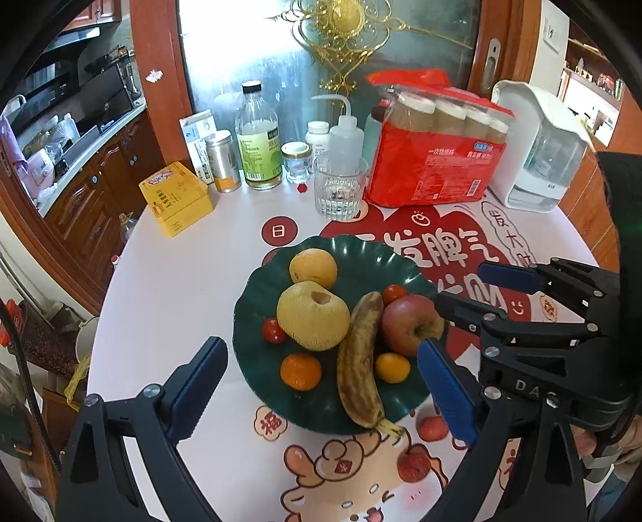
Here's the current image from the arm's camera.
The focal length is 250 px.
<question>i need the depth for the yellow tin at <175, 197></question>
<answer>0.355 m</answer>
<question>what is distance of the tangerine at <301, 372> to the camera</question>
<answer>0.215 m</answer>
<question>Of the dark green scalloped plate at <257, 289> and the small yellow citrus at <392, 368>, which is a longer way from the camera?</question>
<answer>the dark green scalloped plate</answer>
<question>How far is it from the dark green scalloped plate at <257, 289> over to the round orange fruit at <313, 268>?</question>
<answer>0.073 m</answer>
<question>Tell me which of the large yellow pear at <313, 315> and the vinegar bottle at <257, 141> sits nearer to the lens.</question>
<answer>the large yellow pear</answer>
